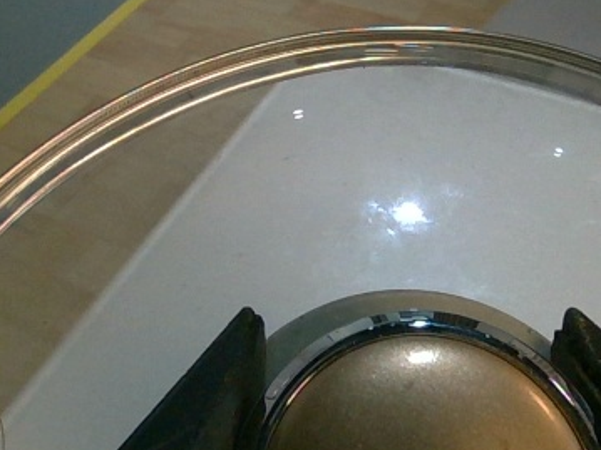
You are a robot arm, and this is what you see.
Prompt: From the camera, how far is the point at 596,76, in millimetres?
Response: About 172 millimetres from the camera.

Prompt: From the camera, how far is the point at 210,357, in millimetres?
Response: About 83 millimetres from the camera.

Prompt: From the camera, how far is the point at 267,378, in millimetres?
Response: About 83 millimetres from the camera.

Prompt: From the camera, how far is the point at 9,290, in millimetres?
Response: About 163 millimetres from the camera.

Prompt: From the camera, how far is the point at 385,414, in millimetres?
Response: About 79 millimetres from the camera.

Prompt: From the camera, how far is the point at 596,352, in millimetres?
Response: About 84 millimetres from the camera.

